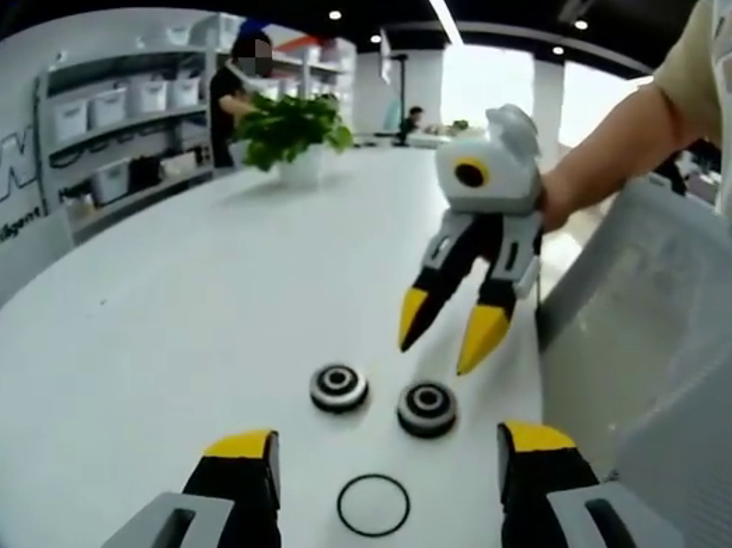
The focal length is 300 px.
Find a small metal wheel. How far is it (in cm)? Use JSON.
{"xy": [340, 390], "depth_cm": 20.5}
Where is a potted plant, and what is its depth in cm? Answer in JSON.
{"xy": [290, 129], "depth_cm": 68.1}
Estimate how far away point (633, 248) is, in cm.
21.8
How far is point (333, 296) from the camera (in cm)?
33.9
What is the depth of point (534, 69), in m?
3.449
